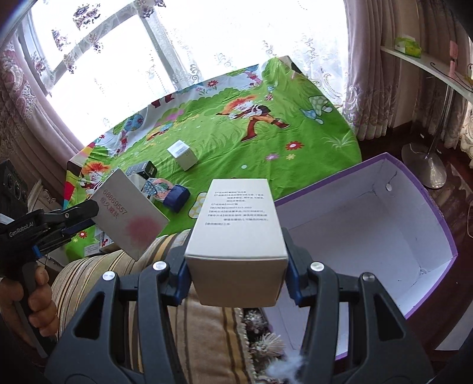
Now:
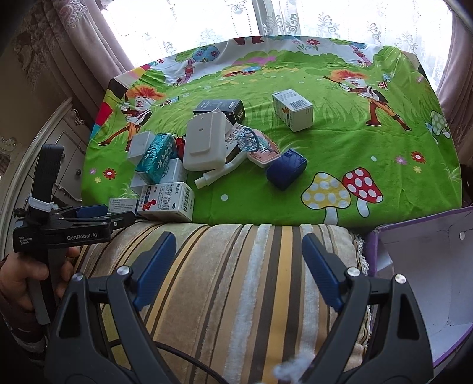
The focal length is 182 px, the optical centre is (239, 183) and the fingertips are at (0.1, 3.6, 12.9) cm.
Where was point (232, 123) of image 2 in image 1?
[146, 178]
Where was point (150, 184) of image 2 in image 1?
[104, 230]
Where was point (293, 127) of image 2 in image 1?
[183, 168]
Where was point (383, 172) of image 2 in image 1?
[252, 174]
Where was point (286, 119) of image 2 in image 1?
[179, 163]
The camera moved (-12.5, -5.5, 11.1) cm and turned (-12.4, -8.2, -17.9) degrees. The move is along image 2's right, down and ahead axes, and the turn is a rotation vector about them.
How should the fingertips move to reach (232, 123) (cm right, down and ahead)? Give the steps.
Same point in image 1: (146, 178)
Lens distortion: too large to triangulate
Estimated depth ≈ 29.9 cm
Right of the camera ≈ -1.2 cm
Down from the camera ≈ -10.2 cm
Offset = (right, down, depth) − fingertips = (-1.2, -10.2, 29.9) − (0.1, 3.6, 12.9) = (-1.3, -13.8, 17.0) cm
Would closing now pinch that exact spot? no
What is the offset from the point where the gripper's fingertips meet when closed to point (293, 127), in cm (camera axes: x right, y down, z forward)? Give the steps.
Same point in image 1: (183, 168)
Lens distortion: too large to triangulate
Estimated depth ≈ 26.8 cm
Right of the camera ≈ 8.5 cm
Down from the camera ≈ -8.9 cm
Offset = (right, down, depth) − fingertips = (8.5, -8.9, 26.8) − (0.1, 3.6, 12.9) = (8.4, -12.5, 13.9) cm
Would closing now pinch that exact spot? no
